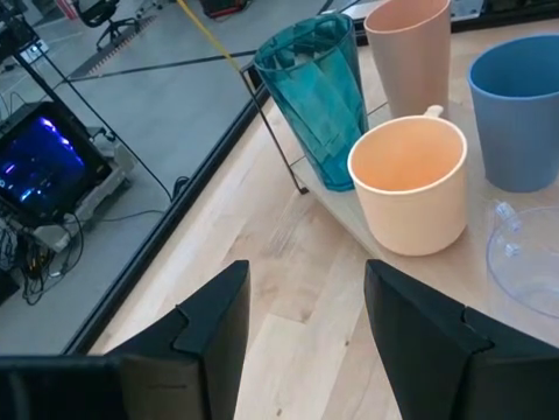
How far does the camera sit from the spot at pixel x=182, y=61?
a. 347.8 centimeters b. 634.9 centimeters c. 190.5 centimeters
a.
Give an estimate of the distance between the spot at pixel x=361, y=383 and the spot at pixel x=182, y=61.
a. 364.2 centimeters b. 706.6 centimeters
a.
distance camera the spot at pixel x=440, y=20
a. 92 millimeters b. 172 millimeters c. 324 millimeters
c.
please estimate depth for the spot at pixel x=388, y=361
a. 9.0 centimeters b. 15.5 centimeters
a.
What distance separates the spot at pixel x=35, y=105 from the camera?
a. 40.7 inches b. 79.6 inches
b.
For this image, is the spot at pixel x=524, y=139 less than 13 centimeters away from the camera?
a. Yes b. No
b.
